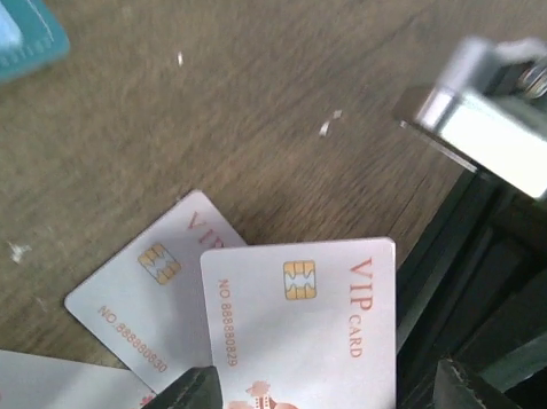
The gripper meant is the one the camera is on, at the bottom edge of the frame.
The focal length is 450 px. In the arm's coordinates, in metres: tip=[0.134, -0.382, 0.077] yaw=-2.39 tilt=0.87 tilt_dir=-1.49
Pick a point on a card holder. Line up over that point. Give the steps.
Card holder: pixel (41, 44)
Going straight down, the gripper lands at: (241, 375)
Error right in the image ~ -0.058 m
Error up in the image ~ 0.091 m
Image right, in the arm's axes = (cos(yaw), sin(yaw)) = (cos(-2.39), sin(-2.39)) = (-0.731, -0.683)
Image up, in the arm's axes = (-sin(yaw), cos(yaw)) = (0.683, -0.731)
Move = error right * image right + error up * image up = -0.058 * (-0.731, -0.683) + 0.091 * (0.683, -0.731) = (0.105, -0.027) m
Target = tip + move = (0.134, -0.382) + (0.105, -0.027) = (0.239, -0.409) m
Length of the move = sqrt(0.105**2 + (-0.027)**2) = 0.108 m
Lined up to begin with (within 0.02 m)? 0.108 >= 0.02, so no
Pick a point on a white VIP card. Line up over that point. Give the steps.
White VIP card: pixel (302, 313)
Going straight down, the gripper lands at: (241, 375)
Error right in the image ~ 0.012 m
Error up in the image ~ 0.017 m
Image right, in the arm's axes = (cos(yaw), sin(yaw)) = (cos(-2.39), sin(-2.39)) = (-0.731, -0.683)
Image up, in the arm's axes = (-sin(yaw), cos(yaw)) = (0.683, -0.731)
Move = error right * image right + error up * image up = 0.012 * (-0.731, -0.683) + 0.017 * (0.683, -0.731) = (0.003, -0.021) m
Target = tip + move = (0.134, -0.382) + (0.003, -0.021) = (0.137, -0.403) m
Length of the move = sqrt(0.003**2 + (-0.021)**2) = 0.021 m
Lined up to begin with (within 0.02 m)? 0.021 >= 0.02, so no
